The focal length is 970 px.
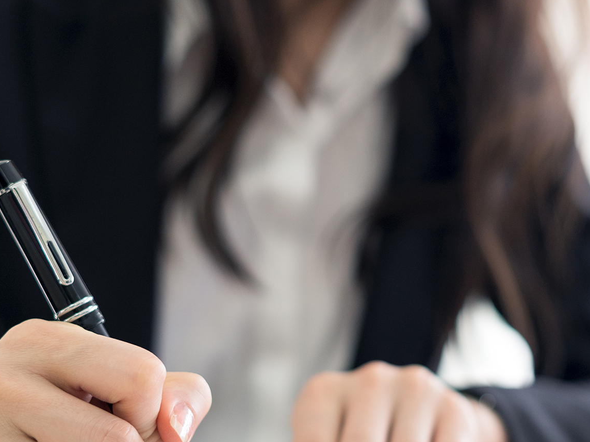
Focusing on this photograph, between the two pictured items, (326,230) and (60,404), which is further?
(326,230)

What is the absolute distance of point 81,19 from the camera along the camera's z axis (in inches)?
32.1

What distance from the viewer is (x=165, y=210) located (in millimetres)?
841

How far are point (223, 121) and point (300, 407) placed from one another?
1.24ft

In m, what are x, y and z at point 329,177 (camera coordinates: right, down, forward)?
(0.03, -0.04, 0.91)

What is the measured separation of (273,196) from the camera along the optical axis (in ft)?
2.85

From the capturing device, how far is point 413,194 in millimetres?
866

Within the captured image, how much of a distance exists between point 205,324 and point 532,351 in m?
0.30

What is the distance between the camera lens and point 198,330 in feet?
2.83

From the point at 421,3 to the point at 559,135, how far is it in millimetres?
187

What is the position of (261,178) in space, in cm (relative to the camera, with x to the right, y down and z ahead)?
(-3, -4, 87)

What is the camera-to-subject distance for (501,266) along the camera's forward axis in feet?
2.77

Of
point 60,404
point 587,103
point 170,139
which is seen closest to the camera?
point 60,404

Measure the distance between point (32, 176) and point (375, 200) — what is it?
297 millimetres

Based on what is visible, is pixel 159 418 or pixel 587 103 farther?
pixel 587 103

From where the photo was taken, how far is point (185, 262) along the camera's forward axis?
0.87m

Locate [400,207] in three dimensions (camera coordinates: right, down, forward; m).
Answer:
(0.09, -0.01, 0.86)

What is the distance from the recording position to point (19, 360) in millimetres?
377

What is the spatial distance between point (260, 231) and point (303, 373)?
0.14 meters

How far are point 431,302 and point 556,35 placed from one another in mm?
351

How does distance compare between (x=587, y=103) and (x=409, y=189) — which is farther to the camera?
(x=587, y=103)

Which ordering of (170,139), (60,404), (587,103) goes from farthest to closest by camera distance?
(587,103)
(170,139)
(60,404)

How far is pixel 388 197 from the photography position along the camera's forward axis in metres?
0.86
